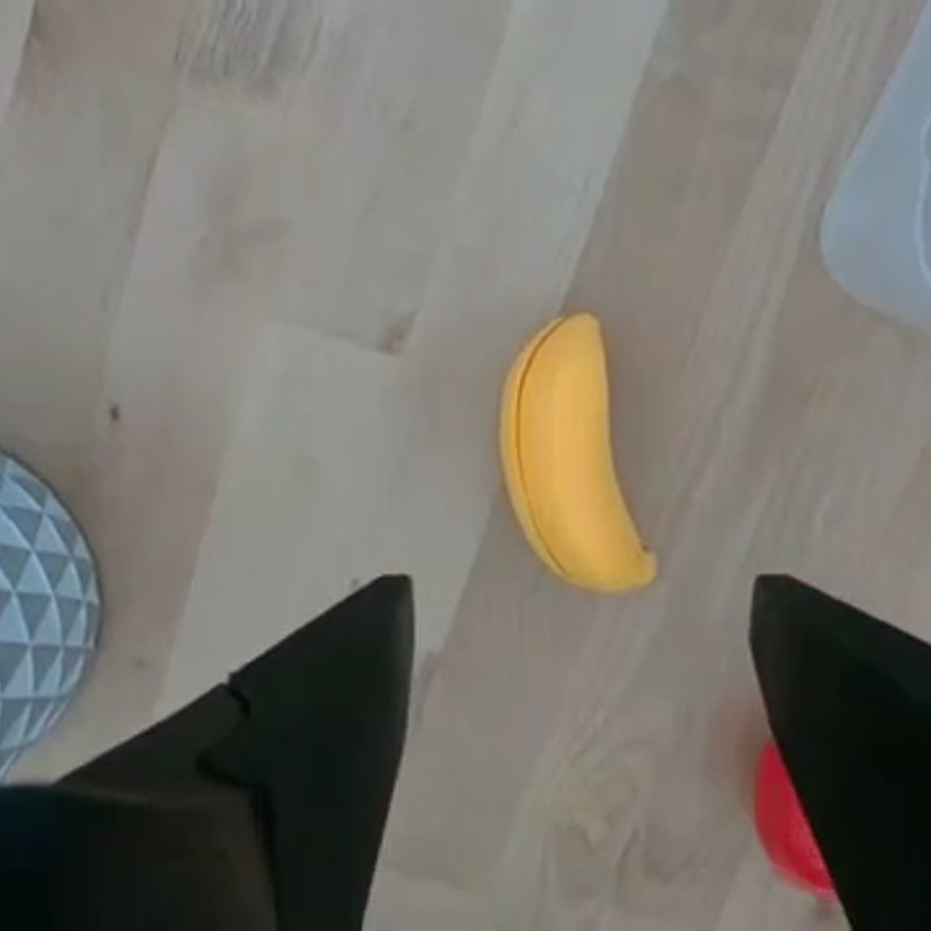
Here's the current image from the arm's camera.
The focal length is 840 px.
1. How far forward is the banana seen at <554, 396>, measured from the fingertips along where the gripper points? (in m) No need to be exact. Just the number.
0.15
